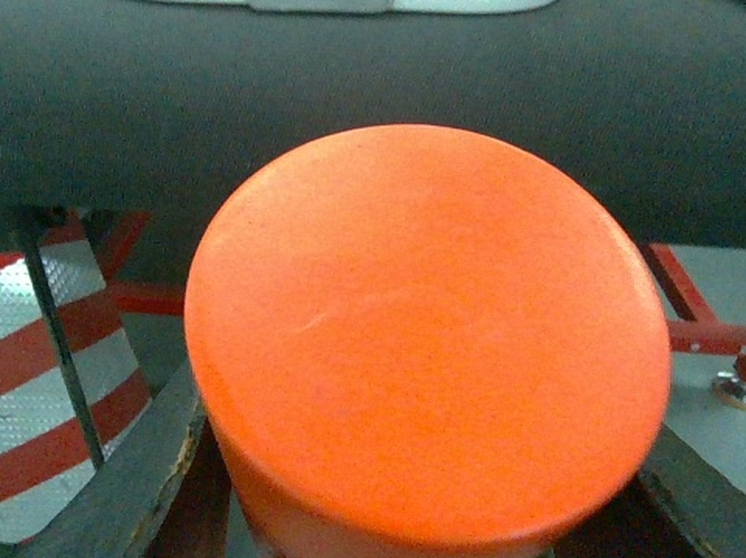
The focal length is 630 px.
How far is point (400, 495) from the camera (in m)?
0.053
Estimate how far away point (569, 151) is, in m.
0.225
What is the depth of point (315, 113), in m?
0.223
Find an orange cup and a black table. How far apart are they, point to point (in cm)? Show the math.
Orange cup: pixel (425, 327), depth ≈ 5.9 cm
Black table: pixel (6, 89), depth ≈ 23.7 cm
Gap in the image plane ≈ 14.2 cm
Depth gap = 23.7 - 5.9 = 17.8 cm
Total distance = √(gap in the image plane² + depth gap²) = √(14.2² + 17.8²) = 22.8 cm
